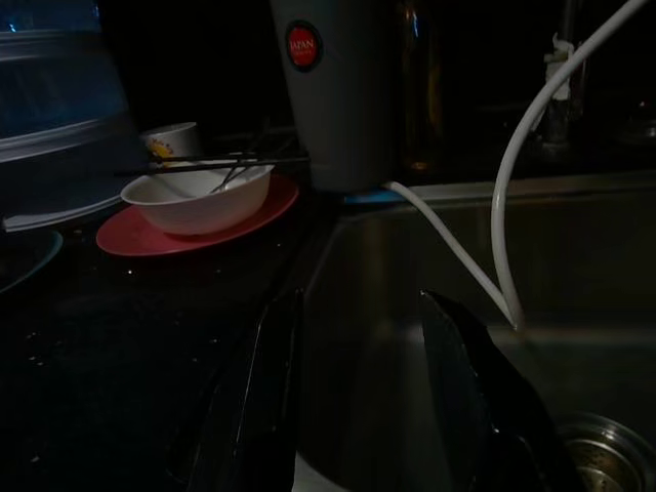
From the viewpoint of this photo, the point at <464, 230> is 49.7 centimeters away.
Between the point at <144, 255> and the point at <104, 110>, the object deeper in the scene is the point at <104, 110>.
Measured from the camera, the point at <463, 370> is 7.9 centimeters away.
